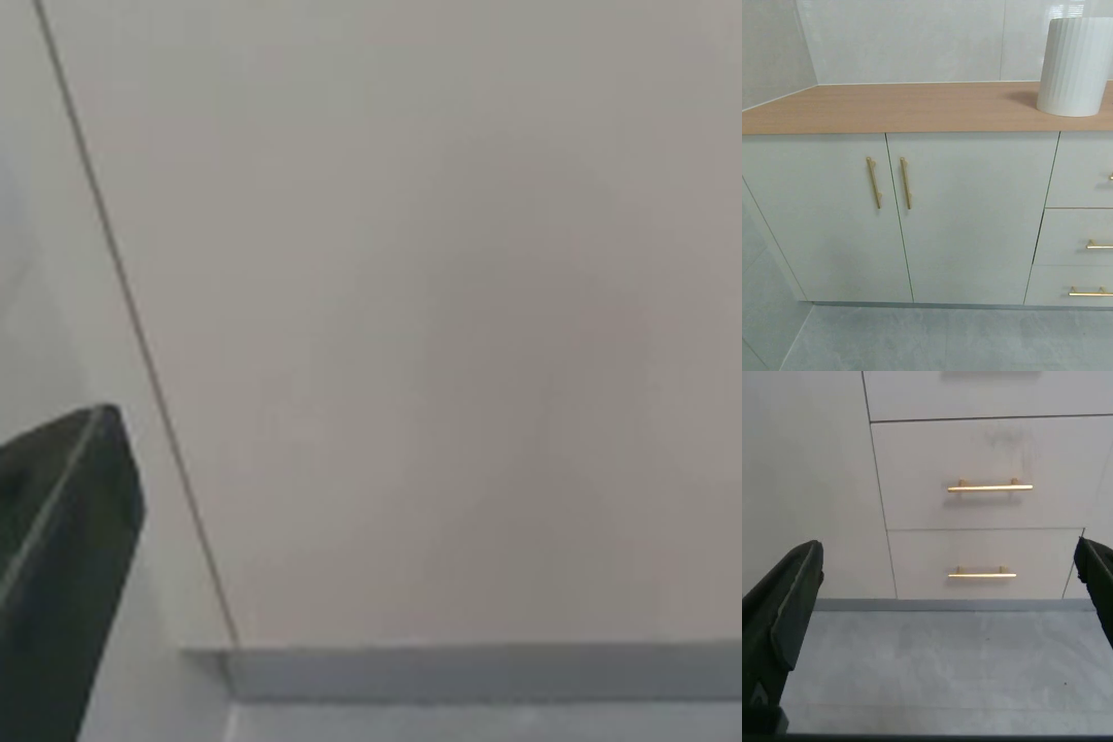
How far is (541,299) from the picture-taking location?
2.244ft

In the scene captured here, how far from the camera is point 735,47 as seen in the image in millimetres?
595

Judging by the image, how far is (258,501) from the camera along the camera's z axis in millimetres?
785

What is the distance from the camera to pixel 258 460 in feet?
2.523

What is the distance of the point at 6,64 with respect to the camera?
65.1cm

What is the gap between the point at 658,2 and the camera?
58.9 centimetres

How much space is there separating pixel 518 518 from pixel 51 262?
0.263 m

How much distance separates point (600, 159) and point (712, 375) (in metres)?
0.128

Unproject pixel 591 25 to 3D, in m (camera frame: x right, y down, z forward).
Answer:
(0.090, -0.139, 0.600)

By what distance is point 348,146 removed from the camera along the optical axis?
65.0cm

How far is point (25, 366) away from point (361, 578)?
226 millimetres

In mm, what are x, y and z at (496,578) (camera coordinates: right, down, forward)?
(70, 113, 798)

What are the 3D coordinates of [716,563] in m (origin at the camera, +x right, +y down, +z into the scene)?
(0.187, 0.104, 0.773)

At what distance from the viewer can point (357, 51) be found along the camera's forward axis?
24.55 inches

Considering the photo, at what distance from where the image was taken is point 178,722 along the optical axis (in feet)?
2.854

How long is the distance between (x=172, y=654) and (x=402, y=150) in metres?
0.361

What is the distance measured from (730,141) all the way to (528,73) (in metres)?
0.090
